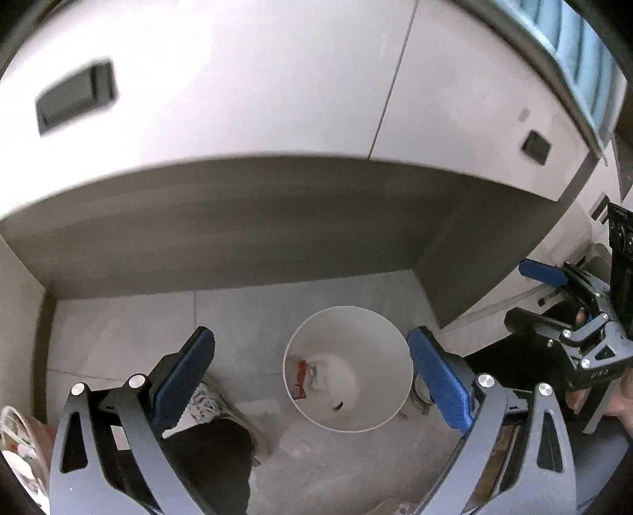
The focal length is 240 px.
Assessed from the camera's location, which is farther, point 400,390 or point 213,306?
point 213,306

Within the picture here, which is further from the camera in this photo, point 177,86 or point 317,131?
point 317,131

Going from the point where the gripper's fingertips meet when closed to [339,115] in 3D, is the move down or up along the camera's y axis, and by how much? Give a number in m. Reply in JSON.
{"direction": "up", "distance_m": 0.135}

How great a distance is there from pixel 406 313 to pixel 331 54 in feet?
2.619

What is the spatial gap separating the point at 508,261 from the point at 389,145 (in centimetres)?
55.9

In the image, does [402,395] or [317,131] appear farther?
[402,395]

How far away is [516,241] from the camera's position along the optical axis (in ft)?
1.504

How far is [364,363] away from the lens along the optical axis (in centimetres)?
57.3

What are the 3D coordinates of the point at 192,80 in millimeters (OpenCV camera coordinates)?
(-71, -106, 99)

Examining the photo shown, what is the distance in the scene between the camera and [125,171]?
129mm

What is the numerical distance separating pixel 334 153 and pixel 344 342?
488 millimetres

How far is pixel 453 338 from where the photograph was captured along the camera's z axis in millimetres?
747

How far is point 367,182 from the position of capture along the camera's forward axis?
51.0 centimetres

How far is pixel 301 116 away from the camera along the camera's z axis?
0.454 feet

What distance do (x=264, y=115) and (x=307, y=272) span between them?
0.635 m

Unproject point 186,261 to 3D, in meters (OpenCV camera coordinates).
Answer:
(-0.342, -0.007, 0.589)

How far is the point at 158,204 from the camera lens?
0.425 metres

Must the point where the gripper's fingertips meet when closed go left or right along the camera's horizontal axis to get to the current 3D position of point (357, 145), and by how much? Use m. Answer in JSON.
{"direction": "right", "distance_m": 0.032}

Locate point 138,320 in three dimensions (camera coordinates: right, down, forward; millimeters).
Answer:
(-553, 178, 610)

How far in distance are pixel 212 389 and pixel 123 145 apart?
558mm

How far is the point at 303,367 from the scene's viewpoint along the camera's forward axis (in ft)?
1.927

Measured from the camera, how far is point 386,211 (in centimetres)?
60.2

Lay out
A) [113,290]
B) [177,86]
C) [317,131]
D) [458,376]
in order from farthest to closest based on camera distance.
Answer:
1. [113,290]
2. [317,131]
3. [177,86]
4. [458,376]

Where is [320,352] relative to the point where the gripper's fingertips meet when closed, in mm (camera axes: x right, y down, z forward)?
(17, 195, 479)

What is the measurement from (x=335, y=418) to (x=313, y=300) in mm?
365

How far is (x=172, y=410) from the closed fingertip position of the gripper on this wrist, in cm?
8.5

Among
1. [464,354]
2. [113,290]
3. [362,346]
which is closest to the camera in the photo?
[362,346]
